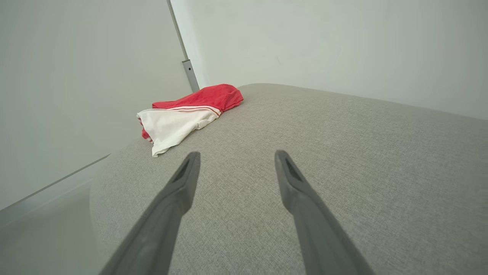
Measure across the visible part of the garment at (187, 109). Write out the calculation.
Actual size ≈ 20.6 cm
Opposite edges: (143, 137), (229, 84)
Apparent size = √((229 − 143)² + (137 − 84)²) = 101 px
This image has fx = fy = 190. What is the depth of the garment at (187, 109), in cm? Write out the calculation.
Depth = focal length × actual size ÷ apparent size = 190 × 20.6 ÷ 101 = 38.8 cm
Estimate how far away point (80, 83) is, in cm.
75.9
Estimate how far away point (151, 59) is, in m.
0.885
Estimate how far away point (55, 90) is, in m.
0.721
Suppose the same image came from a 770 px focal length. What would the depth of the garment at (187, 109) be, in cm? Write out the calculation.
Depth = focal length × actual size ÷ apparent size = 770 × 20.6 ÷ 101 = 157.0 cm
